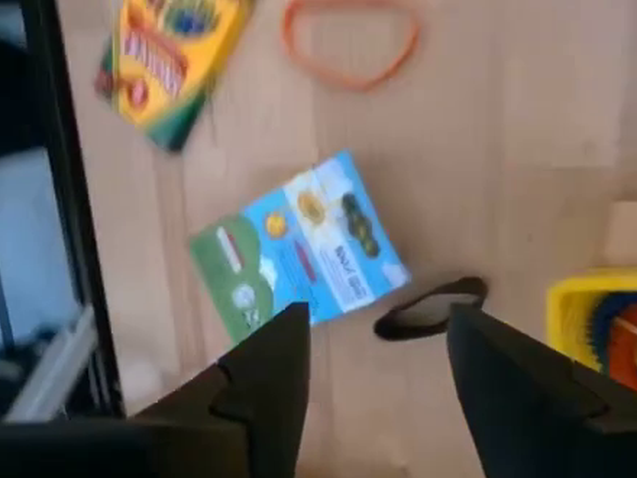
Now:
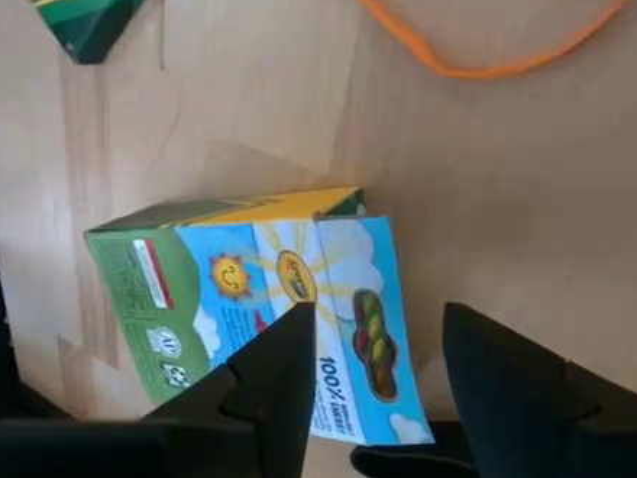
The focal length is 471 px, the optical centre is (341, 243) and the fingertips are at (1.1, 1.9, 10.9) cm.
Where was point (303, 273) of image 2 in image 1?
[313, 201]
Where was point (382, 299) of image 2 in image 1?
[355, 193]
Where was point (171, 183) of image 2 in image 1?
[229, 208]
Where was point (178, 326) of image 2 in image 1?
[250, 278]
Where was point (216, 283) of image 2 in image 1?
[268, 233]
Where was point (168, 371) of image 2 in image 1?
[248, 316]
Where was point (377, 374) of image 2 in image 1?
[366, 245]
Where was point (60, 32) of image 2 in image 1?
[155, 138]
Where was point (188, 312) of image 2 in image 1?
[255, 263]
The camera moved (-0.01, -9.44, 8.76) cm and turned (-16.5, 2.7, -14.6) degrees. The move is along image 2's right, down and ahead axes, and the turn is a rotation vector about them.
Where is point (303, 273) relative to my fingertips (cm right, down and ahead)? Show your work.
In image 1: (313, 201)
Lens distortion: small
Corrected for the turn = (313, 201) rotated by (16.5, -2.7, 14.6) degrees = (318, 48)
Parallax in y = 48 - 273 = -225 px
Pixels from centre = 48 - 243 = -195 px
Depth = (focal length * move down - pixels from centre * move ahead) / parallax = (471 * (-9.44) - (-195) * 8.76) / (-225) = (-4446.24 - (-1708.2)) / (-225) = -2738.04 / (-225) = 12.2 cm
Right of the camera = (x - centre x) * depth / focal length = (303 - 341) * 12.2 / 471 = -1.0 cm
Down from the camera = (y - centre y) * depth / focal length = (273 - 243) * 12.2 / 471 = 0.8 cm
Offset = (right, down, depth) - fingertips = (-1.0, 0.8, 12.2) - (1.1, 1.9, 10.9) = (-2.1, -1.1, 1.3) cm
Between the fingers? no
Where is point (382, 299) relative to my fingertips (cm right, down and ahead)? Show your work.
In image 1: (355, 193)
Lens distortion: small
Corrected for the turn = (355, 193) rotated by (16.5, -2.7, 14.6) degrees = (364, 52)
Parallax in y = 52 - 299 = -247 px
Pixels from centre = 52 - 243 = -191 px
Depth = (focal length * move down - pixels from centre * move ahead) / parallax = (471 * (-9.44) - (-191) * 8.76) / (-247) = (-4446.24 - (-1673.16)) / (-247) = -2773.08 / (-247) = 11.2 cm
Right of the camera = (x - centre x) * depth / focal length = (382 - 341) * 11.2 / 471 = 1.0 cm
Down from the camera = (y - centre y) * depth / focal length = (299 - 243) * 11.2 / 471 = 1.3 cm
Offset = (right, down, depth) - fingertips = (1.0, 1.3, 11.2) - (1.1, 1.9, 10.9) = (-0.1, -0.6, 0.3) cm
Between the fingers? maybe
